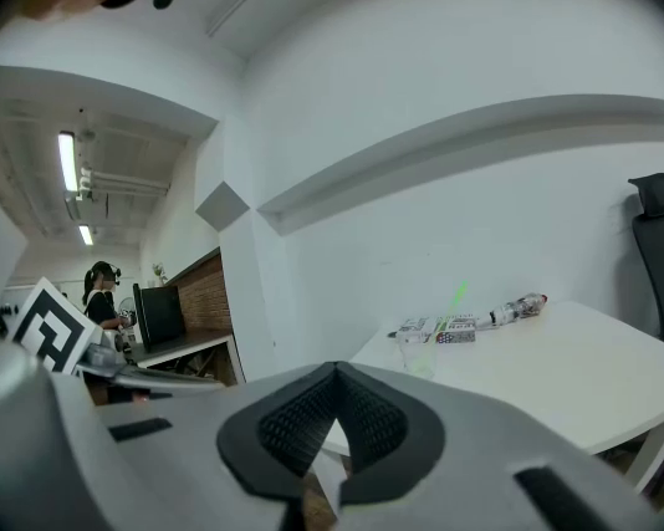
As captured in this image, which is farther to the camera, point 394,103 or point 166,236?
point 166,236

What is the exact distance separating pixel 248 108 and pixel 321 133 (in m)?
0.83

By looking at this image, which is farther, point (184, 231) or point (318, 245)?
point (184, 231)

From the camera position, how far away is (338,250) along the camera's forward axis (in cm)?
91.5

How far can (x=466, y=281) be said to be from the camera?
2.050ft

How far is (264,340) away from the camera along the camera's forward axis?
36.90 inches

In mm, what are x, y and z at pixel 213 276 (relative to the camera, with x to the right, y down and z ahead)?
(-1158, 102, 1656)

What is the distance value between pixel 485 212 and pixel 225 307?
1917 millimetres

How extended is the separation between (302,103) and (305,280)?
96.1 cm

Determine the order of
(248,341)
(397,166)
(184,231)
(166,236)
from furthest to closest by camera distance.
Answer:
(166,236)
(184,231)
(248,341)
(397,166)

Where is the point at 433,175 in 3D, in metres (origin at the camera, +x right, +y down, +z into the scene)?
(0.415, -0.372, 0.679)

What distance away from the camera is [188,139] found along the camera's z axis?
1.93 m

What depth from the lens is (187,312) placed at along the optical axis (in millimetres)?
2118

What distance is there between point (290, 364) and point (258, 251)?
64.4cm

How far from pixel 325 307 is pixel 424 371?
0.63 metres

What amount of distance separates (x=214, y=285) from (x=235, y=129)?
135.6 cm

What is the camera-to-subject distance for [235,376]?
1.38 meters

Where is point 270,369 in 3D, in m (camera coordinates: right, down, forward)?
(-0.343, 0.576, 0.927)

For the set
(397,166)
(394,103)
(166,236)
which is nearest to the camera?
(394,103)

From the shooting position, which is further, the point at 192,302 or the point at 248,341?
the point at 192,302

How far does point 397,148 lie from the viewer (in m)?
0.68

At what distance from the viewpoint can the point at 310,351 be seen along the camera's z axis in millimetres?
1021

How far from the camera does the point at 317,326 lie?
990 mm
